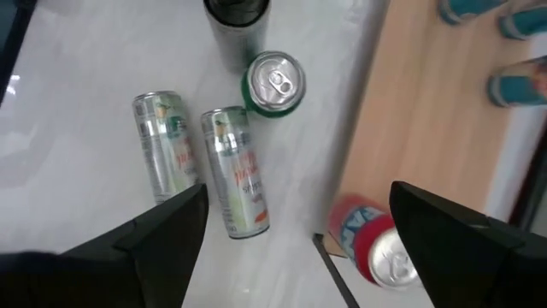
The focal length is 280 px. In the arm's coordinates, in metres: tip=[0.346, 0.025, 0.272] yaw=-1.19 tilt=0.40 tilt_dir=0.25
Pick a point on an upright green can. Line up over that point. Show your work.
Upright green can: pixel (273, 83)
Where the gripper would land: (270, 174)
Error right in the image: about -0.002 m
Error up in the image: about 0.088 m
Image right, in the arm's axes = (cos(yaw), sin(yaw)) = (cos(-1.19), sin(-1.19)) = (0.372, -0.928)
Image up, in the arm's axes = (-sin(yaw), cos(yaw)) = (0.928, 0.372)
Move = error right * image right + error up * image up = -0.002 * (0.372, -0.928) + 0.088 * (0.928, 0.372) = (0.081, 0.035) m
Goal = tip + move = (0.346, 0.025) + (0.081, 0.035) = (0.427, 0.060) m
Length of the move = sqrt(0.081^2 + 0.035^2) = 0.088 m
Lined up to begin with (within 0.02 m)? 0.088 >= 0.02, so no
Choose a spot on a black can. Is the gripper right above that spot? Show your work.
Black can: pixel (237, 12)
Where the gripper would land: (270, 174)
Error right in the image: about -0.033 m
Error up in the image: about 0.135 m
Image right, in the arm's axes = (cos(yaw), sin(yaw)) = (cos(-1.19), sin(-1.19)) = (0.372, -0.928)
Image up, in the arm's axes = (-sin(yaw), cos(yaw)) = (0.928, 0.372)
Move = error right * image right + error up * image up = -0.033 * (0.372, -0.928) + 0.135 * (0.928, 0.372) = (0.113, 0.081) m
Goal = tip + move = (0.346, 0.025) + (0.113, 0.081) = (0.459, 0.106) m
Length of the move = sqrt(0.113^2 + 0.081^2) = 0.139 m
Lined up (within 0.02 m)? 0.139 >= 0.02, so no
